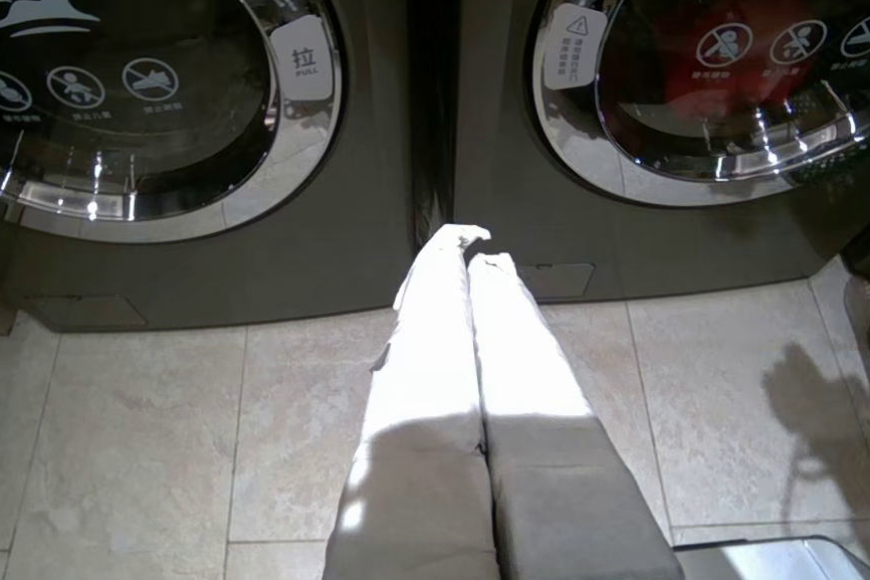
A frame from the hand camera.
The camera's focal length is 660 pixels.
width of the printed label @ (577, 29)? Report lengths in cm. Round it. Say it as you would aloud.
Six centimetres
how far away is the printed label @ (577, 29) from the camera in this shot
Report lengths in cm. Round it. Say it as you would aloud.
Sixty-four centimetres
